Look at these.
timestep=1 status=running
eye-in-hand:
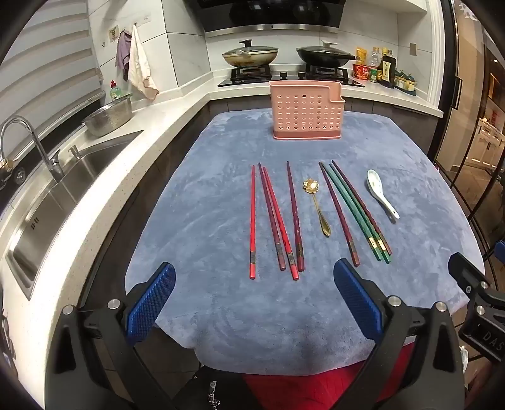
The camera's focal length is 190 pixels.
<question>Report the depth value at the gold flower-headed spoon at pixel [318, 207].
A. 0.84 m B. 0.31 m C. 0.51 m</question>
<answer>B</answer>
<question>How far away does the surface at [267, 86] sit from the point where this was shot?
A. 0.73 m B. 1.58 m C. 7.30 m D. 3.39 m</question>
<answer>A</answer>
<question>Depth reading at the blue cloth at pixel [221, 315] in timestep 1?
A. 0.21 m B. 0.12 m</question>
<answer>A</answer>
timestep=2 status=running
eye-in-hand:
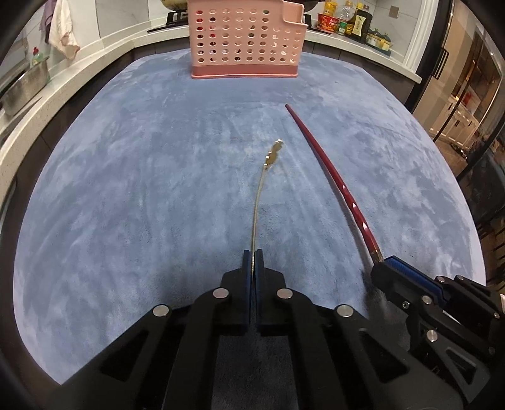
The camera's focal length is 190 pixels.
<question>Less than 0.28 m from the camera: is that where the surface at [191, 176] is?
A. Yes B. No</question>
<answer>A</answer>
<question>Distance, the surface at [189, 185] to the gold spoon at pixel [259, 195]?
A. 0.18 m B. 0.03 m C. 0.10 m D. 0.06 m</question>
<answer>D</answer>
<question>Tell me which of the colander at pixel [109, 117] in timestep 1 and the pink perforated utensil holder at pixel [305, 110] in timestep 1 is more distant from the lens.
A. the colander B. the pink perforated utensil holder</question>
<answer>A</answer>
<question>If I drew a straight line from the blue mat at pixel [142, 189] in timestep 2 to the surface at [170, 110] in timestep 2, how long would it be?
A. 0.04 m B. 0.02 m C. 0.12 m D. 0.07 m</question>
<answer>C</answer>
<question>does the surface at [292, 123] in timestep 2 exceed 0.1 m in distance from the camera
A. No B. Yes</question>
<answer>B</answer>
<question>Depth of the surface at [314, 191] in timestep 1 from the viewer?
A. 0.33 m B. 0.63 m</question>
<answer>A</answer>
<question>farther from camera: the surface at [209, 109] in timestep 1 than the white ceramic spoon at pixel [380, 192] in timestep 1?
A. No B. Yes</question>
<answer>B</answer>
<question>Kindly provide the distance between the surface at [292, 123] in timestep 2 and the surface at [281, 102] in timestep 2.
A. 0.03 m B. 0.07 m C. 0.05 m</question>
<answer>C</answer>
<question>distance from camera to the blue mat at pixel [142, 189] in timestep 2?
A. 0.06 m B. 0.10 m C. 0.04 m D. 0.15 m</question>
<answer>D</answer>
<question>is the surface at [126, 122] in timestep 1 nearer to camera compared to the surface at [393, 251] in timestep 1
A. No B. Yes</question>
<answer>A</answer>
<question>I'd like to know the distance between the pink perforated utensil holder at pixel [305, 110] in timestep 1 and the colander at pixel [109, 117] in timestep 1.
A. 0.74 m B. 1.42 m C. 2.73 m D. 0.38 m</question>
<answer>A</answer>
